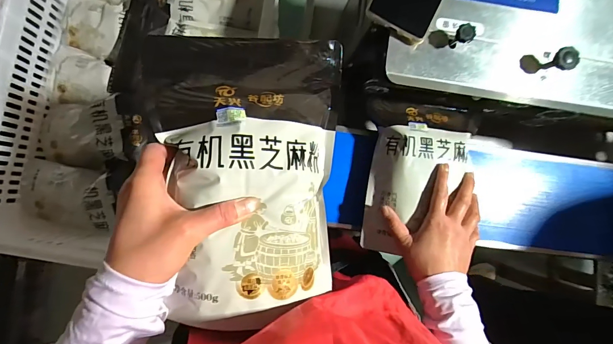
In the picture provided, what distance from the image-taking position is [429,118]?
18.56 inches

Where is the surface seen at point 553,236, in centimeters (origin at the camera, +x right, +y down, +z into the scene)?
(56.0, 14.8, 77.0)

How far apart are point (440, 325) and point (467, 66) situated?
302 mm

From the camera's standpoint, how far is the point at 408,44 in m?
0.396

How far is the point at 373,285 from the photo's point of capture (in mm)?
359

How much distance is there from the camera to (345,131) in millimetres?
510

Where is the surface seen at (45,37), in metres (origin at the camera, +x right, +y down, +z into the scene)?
(-0.483, -0.249, 0.622)

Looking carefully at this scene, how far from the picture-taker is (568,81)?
1.397ft

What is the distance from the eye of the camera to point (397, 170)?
44.6 centimetres

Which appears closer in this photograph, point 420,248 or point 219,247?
point 219,247

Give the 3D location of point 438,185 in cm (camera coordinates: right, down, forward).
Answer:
(16.8, 1.7, 43.2)

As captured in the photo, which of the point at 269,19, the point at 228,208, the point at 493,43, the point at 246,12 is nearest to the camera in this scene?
the point at 228,208

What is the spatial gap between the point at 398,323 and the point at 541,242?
2.256ft

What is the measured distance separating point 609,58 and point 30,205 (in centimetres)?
96.0

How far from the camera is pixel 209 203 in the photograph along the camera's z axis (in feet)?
0.864

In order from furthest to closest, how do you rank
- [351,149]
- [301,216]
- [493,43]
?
[351,149], [493,43], [301,216]

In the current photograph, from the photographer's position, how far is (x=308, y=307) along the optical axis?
274 mm

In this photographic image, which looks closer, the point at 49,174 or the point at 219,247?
the point at 219,247

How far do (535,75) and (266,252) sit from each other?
400 millimetres

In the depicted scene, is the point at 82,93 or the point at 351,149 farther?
the point at 82,93

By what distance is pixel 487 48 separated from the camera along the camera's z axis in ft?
1.352

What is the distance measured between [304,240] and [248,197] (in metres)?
0.063

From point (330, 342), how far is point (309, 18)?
0.578 metres
